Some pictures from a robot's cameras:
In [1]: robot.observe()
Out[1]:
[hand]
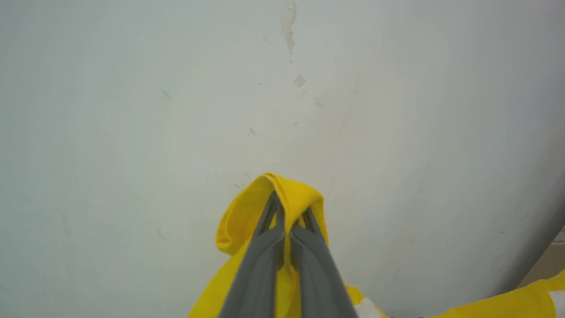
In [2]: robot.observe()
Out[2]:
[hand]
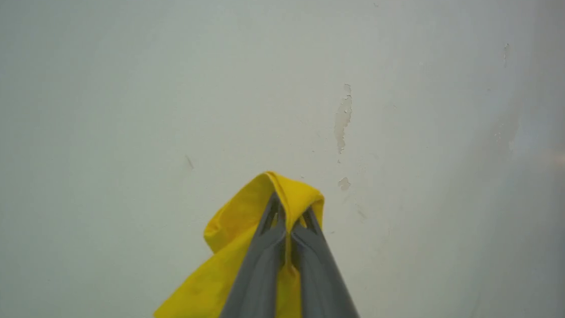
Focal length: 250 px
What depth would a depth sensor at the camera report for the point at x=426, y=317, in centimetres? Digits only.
31.0
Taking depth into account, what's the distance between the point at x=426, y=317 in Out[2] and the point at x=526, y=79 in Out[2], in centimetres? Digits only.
48.9
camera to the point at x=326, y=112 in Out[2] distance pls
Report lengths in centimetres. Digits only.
31.6
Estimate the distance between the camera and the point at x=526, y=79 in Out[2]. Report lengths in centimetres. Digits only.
45.0
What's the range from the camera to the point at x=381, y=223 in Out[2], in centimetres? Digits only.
31.4
